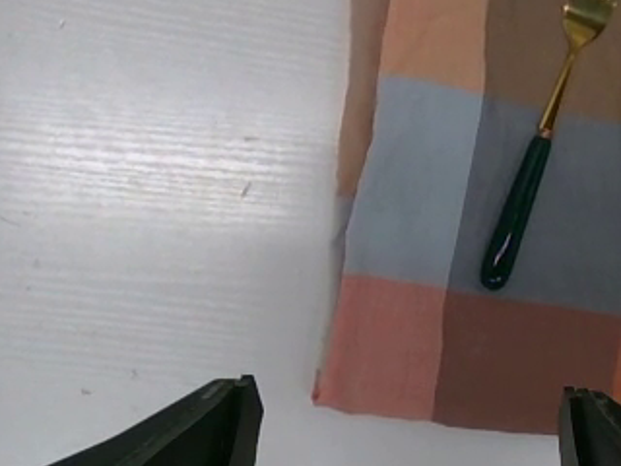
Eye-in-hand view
1. Tell me the distance from the camera to point (187, 187). (in centimetres)
It's 40.2 cm away.
2. What distance is point (422, 395) from the camera at? (in centimetres)
It's about 40.3 cm away.
3. Please determine how far apart point (66, 30) and point (402, 167) are. (in centimetres)
The distance is about 17.3 cm.
4. I want to know how far point (66, 30) is from the camera. (in centimetres)
Close to 39.8 cm.
5. Say the depth of point (402, 167). (in centimetres)
Point (402, 167) sits about 38.8 cm away.
